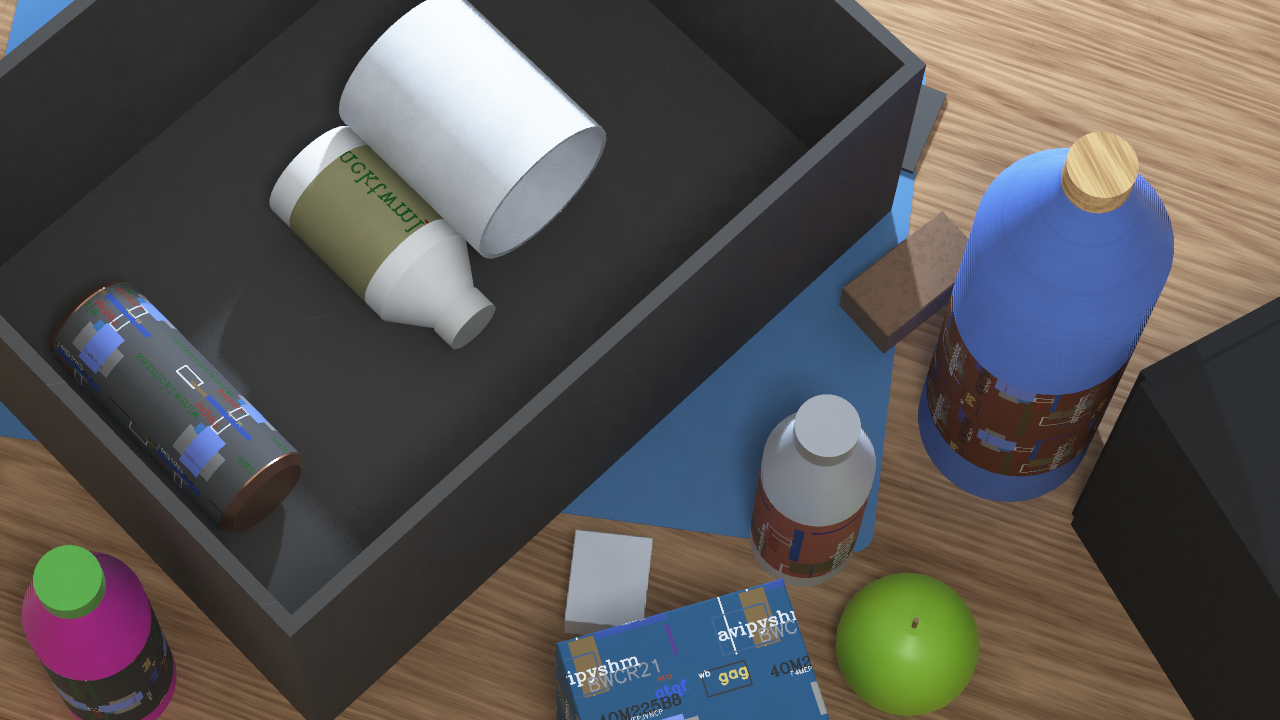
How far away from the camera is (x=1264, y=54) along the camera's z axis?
166.5 centimetres

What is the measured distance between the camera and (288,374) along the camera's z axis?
1.585 meters

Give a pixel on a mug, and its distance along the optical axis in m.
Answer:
[471,125], 1.520 m

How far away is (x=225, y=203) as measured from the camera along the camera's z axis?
161.8 centimetres

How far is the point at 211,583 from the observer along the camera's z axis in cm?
144.1

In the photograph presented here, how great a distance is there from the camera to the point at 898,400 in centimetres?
159.1

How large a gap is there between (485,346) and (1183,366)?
38.1 cm

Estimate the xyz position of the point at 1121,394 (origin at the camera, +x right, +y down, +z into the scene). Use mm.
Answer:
(245, 18, 1595)

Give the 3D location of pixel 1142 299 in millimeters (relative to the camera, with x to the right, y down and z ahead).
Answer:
(217, -26, 1356)

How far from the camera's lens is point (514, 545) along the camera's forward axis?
1543 millimetres

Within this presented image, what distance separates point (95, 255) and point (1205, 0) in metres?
0.601

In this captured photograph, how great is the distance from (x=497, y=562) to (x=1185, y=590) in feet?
1.098

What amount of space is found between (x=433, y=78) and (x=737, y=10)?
0.163 metres

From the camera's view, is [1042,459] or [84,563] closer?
[84,563]

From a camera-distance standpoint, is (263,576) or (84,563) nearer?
(84,563)

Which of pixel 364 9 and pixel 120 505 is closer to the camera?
pixel 120 505

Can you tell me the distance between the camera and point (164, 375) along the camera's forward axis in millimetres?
1527

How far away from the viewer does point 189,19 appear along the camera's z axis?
61.41 inches
